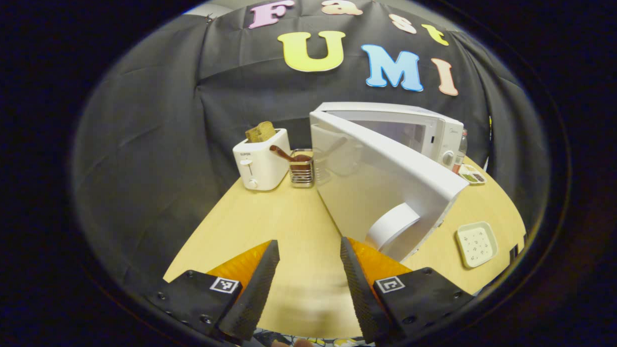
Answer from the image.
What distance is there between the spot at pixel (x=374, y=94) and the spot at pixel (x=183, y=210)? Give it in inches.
46.0 inches
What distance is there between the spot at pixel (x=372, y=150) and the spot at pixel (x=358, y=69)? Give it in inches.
30.9 inches
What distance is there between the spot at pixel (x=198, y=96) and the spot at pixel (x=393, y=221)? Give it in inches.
38.6 inches
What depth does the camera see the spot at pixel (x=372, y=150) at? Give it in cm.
15.3 centimetres
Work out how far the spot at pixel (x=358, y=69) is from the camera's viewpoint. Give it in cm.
63.6 centimetres
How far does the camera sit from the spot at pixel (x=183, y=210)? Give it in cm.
56.2 centimetres
